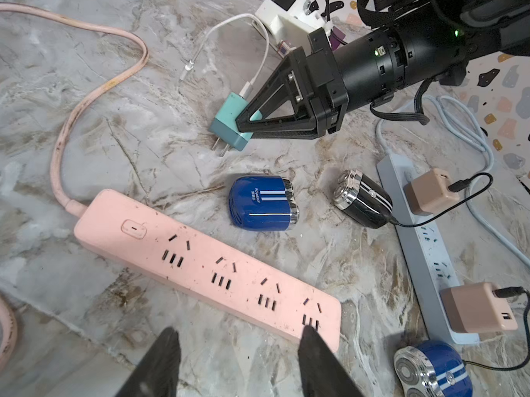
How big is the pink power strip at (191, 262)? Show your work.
Physical size: about 22.4 cm
Edges: (85, 212), (339, 332)
Size in the image = sqrt((339 - 85)^2 + (332 - 212)^2) = 281 px
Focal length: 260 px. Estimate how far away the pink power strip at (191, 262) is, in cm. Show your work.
Depth = focal length * physical size / size in the image = 260 * 22.4 / 281 = 20.7 cm
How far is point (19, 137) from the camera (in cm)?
22.7
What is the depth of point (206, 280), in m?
0.202
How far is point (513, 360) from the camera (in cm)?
31.7
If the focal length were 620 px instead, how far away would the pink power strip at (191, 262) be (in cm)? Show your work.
Depth = focal length * physical size / size in the image = 620 * 22.4 / 281 = 49.4 cm
